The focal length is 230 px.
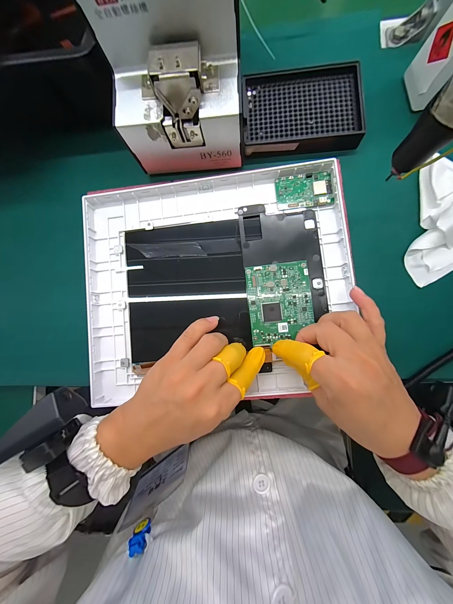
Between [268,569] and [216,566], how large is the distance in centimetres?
4.4

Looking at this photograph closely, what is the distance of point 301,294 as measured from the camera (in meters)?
0.255

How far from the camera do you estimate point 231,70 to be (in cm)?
21.5

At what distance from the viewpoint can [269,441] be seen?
30.2 centimetres

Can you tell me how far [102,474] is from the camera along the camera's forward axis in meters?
0.190

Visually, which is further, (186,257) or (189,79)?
(186,257)

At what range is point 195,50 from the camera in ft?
0.640

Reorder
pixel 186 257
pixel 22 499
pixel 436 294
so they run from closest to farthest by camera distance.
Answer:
pixel 22 499
pixel 436 294
pixel 186 257

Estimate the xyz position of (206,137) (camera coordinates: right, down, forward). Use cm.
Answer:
(-2.1, -17.2, 23.9)

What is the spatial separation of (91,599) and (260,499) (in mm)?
164

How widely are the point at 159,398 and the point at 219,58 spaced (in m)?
0.314

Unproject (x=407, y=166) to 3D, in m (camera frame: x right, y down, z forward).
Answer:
(0.162, -0.121, 0.205)

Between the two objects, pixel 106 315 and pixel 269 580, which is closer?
pixel 269 580

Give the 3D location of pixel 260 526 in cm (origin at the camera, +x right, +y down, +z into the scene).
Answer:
(3.3, 21.9, 22.3)

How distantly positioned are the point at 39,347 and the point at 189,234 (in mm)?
684

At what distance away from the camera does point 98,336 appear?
280 millimetres

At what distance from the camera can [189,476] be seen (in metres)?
0.307

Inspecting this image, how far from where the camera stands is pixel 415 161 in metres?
0.198

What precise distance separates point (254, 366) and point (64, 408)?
17.0 cm

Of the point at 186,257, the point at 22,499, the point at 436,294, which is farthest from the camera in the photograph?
the point at 186,257

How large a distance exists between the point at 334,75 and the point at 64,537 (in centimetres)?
54.0

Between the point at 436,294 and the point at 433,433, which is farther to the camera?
the point at 436,294

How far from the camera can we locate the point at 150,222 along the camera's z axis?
0.287m
